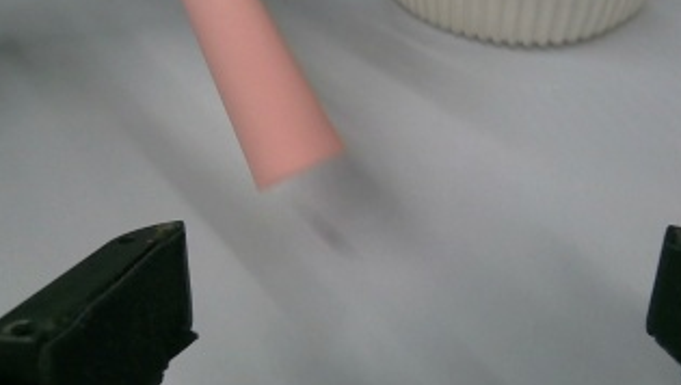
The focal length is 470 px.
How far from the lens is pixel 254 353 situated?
0.475 feet

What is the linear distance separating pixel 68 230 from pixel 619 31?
0.864 feet

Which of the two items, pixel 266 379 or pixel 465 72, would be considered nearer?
pixel 266 379

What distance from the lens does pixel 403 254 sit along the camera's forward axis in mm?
159

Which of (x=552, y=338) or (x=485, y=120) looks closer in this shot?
(x=552, y=338)

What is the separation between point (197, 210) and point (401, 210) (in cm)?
8.0

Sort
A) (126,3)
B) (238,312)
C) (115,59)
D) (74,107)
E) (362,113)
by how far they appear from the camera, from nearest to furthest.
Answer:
(238,312)
(362,113)
(74,107)
(115,59)
(126,3)

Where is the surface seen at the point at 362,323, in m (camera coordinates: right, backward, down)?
(0.007, -0.145, 0.041)

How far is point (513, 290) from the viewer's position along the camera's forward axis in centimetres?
14.3

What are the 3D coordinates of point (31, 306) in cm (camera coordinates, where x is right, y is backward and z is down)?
(-4.0, -6.4, 1.5)

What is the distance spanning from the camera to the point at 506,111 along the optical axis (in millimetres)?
196

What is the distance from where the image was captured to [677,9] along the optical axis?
22.6 centimetres

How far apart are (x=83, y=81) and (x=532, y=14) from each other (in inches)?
9.28

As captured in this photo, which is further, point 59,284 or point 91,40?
point 91,40

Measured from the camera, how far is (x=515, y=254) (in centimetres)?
15.2

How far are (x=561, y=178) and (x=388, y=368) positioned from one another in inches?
3.72

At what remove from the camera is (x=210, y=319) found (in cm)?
15.6

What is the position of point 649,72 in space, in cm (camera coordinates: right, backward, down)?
(13.7, -19.9, -5.3)

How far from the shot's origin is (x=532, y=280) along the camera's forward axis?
0.14 m

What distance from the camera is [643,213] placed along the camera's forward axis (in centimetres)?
15.3

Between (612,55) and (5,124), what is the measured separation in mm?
301

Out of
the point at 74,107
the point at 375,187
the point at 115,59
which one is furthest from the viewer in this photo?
the point at 115,59
